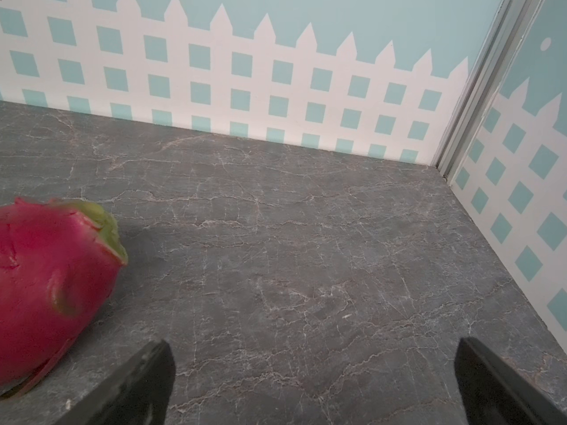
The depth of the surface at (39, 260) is 6.6 inches.
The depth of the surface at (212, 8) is 16.2 inches.
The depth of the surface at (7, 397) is 7.6 inches.
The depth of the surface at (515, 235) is 14.6 inches.
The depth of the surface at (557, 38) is 12.8 inches.
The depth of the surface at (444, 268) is 11.9 inches.
